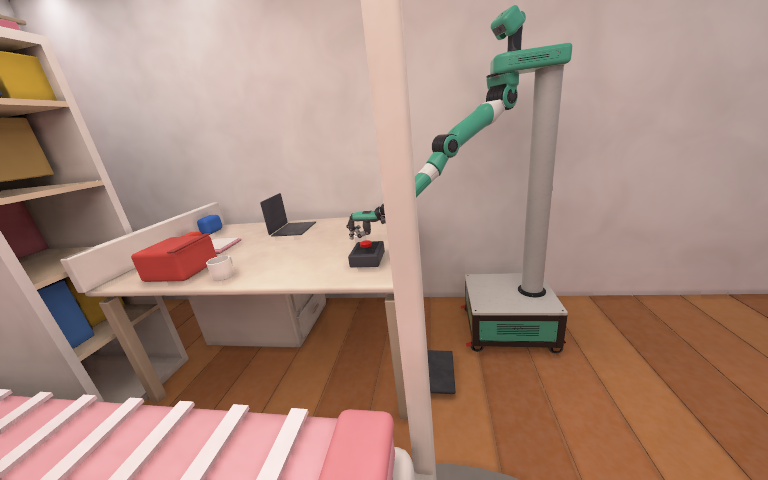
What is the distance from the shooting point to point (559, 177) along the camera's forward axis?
6.350ft

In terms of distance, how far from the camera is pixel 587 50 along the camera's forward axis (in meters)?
1.67

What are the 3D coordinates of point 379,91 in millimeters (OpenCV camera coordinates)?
(-9, -282, 562)

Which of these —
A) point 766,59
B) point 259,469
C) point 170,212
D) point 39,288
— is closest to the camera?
point 259,469

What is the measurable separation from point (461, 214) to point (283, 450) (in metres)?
1.76

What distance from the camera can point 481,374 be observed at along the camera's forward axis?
1649mm

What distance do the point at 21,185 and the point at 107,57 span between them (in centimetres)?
109.3

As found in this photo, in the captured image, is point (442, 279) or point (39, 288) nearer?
point (39, 288)

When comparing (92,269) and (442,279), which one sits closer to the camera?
(92,269)

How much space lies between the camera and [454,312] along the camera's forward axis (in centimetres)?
219.2

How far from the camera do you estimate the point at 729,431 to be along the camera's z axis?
123.2cm

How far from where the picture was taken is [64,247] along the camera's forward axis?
1778 mm

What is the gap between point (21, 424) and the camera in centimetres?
92.9

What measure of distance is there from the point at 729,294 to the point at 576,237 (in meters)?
1.11

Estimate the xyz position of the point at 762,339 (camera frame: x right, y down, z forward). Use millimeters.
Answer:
(2119, 557, 1653)

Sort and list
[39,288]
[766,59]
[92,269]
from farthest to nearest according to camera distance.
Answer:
1. [766,59]
2. [92,269]
3. [39,288]

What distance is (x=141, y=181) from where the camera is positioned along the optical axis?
2440 millimetres

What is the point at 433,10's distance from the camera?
171.0 cm

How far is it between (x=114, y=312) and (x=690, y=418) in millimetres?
2752

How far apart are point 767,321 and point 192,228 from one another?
3689 mm

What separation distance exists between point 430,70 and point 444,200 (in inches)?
32.63

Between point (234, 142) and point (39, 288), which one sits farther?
point (234, 142)

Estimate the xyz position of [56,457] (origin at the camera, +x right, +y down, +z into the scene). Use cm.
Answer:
(-89.9, 59.7, 81.1)
